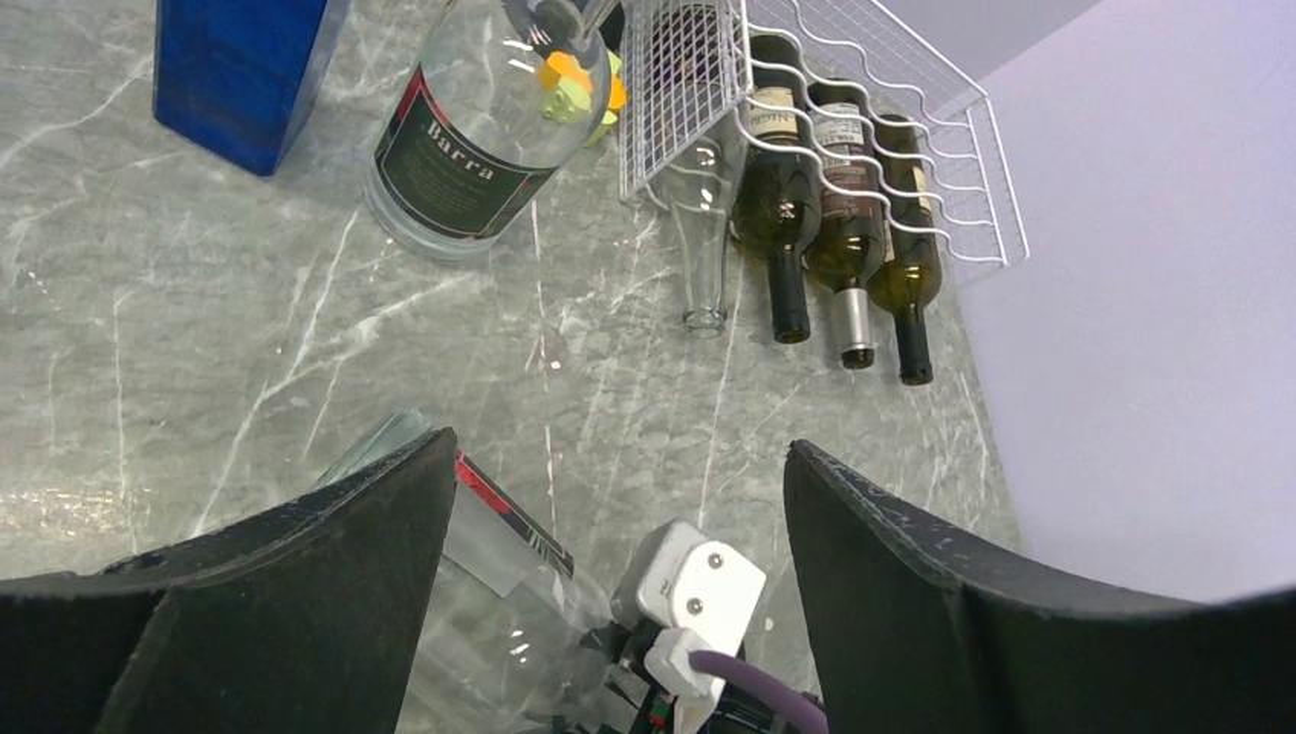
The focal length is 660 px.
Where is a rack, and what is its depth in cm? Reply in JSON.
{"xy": [686, 34], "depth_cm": 49.3}
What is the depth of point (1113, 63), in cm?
75.3
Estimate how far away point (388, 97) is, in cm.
42.9
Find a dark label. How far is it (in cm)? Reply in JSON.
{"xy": [451, 184], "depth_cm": 34.2}
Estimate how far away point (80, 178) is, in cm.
31.2
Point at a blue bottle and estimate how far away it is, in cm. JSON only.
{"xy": [245, 49], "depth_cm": 29.2}
